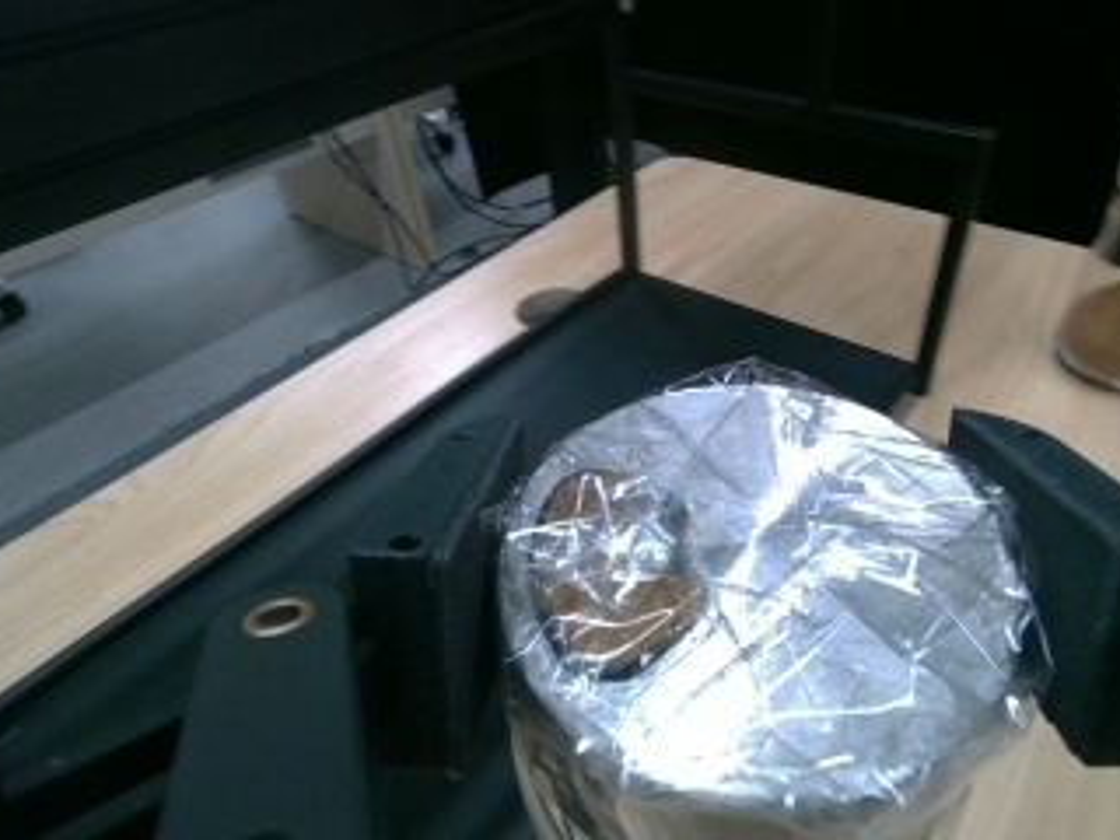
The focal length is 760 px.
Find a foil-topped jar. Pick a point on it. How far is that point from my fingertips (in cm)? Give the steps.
Where the fingertips would meet: at (719, 472), depth ~ 11.4 cm
Foil-topped jar: at (764, 586), depth ~ 7.6 cm
Ahead = object depth - fingertip depth = 7.6 - 11.4 = -3.8 cm
Right of the fingertips ~ 0.1 cm
Down from the fingertips ~ 0.9 cm
Total distance = sqrt(ahead**2 + right**2 + down**2) = sqrt((-3.8)**2 + 0.1**2 + 0.9**2) = 3.9 cm
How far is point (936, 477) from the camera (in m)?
0.09
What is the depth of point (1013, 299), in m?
0.52
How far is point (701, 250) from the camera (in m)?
0.60
